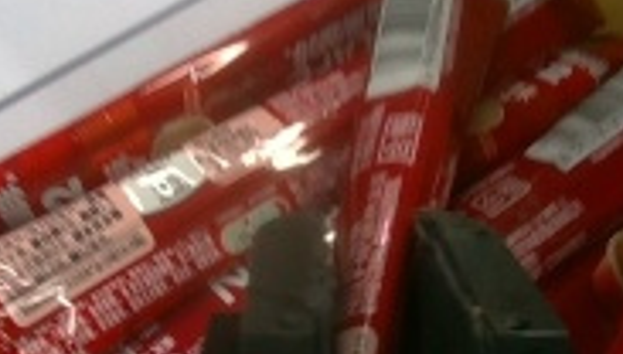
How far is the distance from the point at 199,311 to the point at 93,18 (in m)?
0.141

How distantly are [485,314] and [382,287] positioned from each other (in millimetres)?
18

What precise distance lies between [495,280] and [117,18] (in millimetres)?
187

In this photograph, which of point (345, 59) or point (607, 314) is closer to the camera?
point (607, 314)

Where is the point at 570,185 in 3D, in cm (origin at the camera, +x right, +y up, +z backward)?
(4.4, -0.2, -12.8)

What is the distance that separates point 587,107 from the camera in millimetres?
139

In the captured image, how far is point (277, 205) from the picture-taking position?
0.128m

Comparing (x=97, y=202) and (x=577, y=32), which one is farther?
(x=577, y=32)

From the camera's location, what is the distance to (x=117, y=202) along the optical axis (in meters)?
0.120

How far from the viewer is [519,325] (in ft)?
0.229

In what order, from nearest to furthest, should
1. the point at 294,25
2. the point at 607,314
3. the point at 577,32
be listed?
the point at 607,314
the point at 294,25
the point at 577,32

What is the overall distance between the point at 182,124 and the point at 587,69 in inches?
3.21

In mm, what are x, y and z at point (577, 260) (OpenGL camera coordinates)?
(44, -14, -123)

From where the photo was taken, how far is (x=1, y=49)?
0.714 feet

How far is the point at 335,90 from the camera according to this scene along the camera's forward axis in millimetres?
138

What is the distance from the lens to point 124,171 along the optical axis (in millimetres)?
125

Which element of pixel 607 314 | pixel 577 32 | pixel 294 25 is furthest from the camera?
pixel 577 32

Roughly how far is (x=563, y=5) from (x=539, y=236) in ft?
0.200

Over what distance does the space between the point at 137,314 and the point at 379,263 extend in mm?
47

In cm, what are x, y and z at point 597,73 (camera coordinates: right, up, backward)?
(5.7, 2.0, -14.9)

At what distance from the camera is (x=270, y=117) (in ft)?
0.436

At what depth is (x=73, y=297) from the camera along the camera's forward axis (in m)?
0.114
